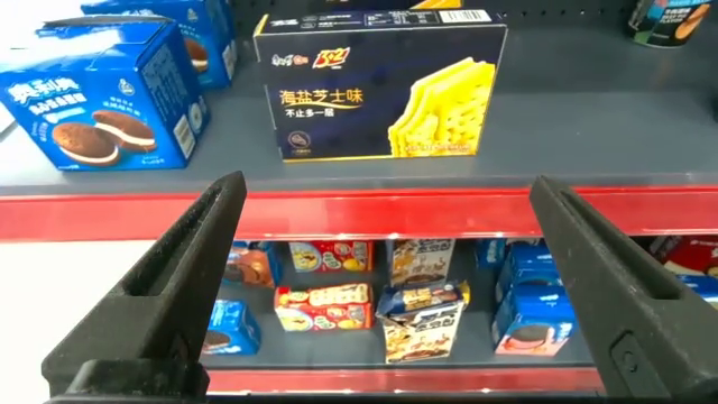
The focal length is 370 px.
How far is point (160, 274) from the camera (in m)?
0.08
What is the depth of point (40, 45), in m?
0.26
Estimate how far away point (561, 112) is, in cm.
33.9
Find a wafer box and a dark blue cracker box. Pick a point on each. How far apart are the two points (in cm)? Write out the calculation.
Wafer box: pixel (379, 76), depth ≈ 24.7 cm
Dark blue cracker box: pixel (101, 93), depth ≈ 24.7 cm
Gap in the image plane ≈ 18.9 cm
Depth gap = 24.7 − 24.7 = 0.0 cm
Total distance = √(gap in the image plane² + depth gap²) = √(18.9² + 0.0²) = 18.9 cm
